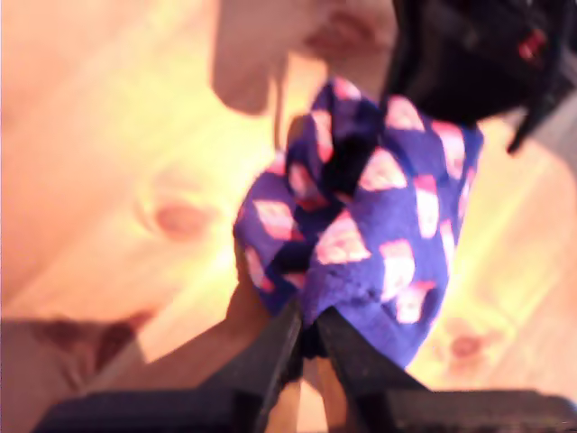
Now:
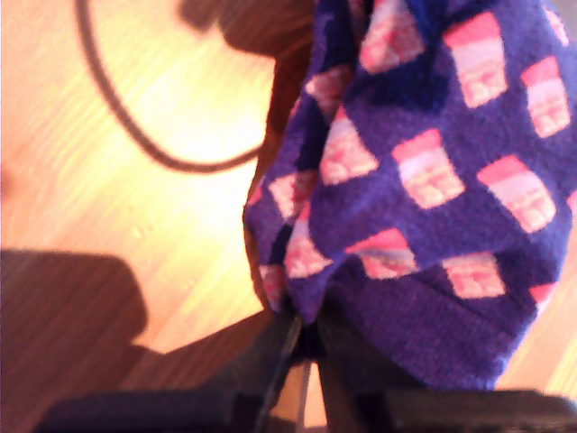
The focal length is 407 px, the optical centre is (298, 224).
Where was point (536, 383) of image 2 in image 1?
hidden
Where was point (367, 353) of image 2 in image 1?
on the gripper
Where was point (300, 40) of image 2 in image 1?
hidden
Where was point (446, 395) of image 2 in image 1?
on the gripper
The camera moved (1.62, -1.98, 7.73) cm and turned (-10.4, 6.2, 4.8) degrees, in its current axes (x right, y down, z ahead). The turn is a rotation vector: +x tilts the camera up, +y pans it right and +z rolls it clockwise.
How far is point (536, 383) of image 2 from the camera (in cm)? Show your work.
Match in image 1: hidden, so can't triangulate
Depth by eye ≈ 15.9 cm
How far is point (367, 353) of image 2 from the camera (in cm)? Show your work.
Match in image 1: it moves with the camera, so can't triangulate
Depth by eye ≈ 9.4 cm
